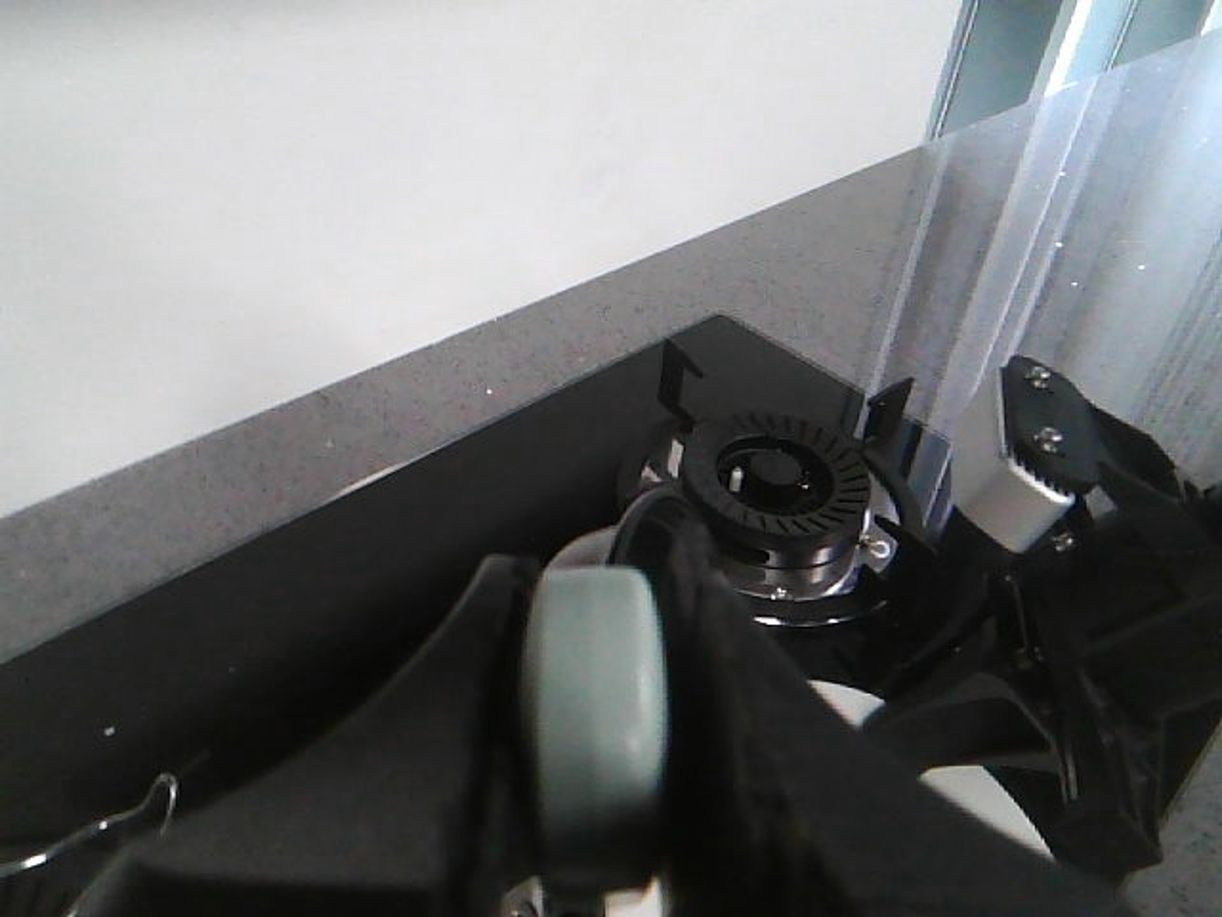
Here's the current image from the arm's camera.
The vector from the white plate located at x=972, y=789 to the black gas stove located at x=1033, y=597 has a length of 0.081 m.
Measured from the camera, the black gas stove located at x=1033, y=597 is 0.304 m away.
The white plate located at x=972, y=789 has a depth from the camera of 0.335 m.
